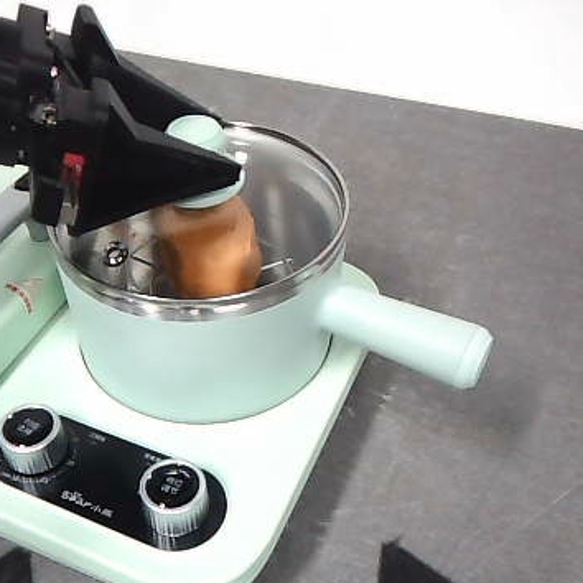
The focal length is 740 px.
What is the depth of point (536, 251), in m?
0.568
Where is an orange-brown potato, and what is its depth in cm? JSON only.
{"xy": [213, 247], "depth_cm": 38.1}
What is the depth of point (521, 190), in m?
0.618
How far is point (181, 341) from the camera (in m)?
0.357
